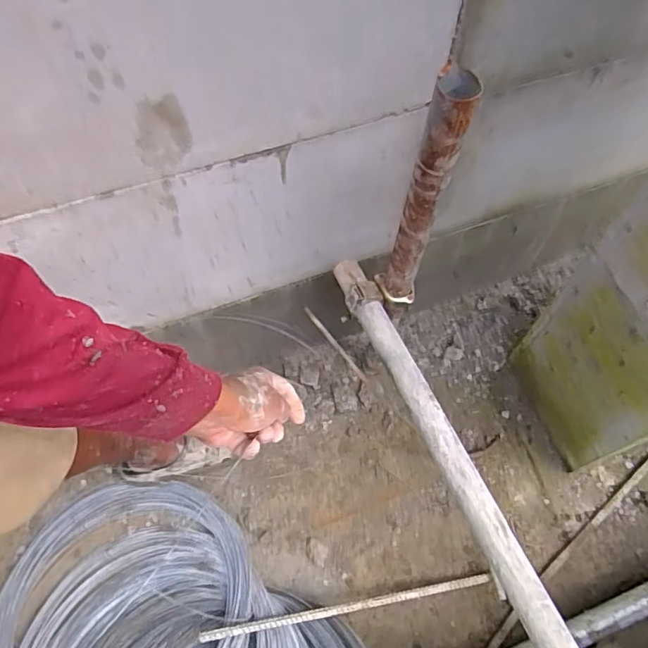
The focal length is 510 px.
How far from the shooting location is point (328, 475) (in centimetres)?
114.6

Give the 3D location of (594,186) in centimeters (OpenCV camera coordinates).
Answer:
(59.4, -30.3, 112.5)

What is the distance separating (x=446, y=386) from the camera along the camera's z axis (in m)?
1.261

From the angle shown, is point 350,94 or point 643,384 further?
point 643,384

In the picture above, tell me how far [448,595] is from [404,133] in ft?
2.937

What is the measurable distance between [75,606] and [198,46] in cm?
105.9

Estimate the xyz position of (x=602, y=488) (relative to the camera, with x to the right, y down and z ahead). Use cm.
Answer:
(62.7, 37.0, 115.3)

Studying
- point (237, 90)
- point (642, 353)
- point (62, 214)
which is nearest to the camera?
point (237, 90)

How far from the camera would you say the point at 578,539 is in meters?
1.097

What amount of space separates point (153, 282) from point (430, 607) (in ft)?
2.752

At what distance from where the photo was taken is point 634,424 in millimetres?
906

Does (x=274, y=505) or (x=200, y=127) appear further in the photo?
(x=274, y=505)

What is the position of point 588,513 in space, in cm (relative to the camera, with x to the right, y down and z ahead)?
(58.2, 41.6, 112.5)

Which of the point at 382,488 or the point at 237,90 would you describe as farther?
the point at 382,488

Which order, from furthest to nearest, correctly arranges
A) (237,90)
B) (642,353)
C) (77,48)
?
(642,353)
(237,90)
(77,48)

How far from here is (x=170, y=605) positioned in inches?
40.43

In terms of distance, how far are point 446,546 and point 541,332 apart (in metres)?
0.500

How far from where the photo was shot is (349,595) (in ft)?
3.447

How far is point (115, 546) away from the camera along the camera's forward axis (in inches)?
43.27

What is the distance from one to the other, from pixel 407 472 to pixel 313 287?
1.566 ft

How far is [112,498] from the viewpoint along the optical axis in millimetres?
1137

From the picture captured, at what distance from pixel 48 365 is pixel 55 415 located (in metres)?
0.056

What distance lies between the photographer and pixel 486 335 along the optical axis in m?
1.321
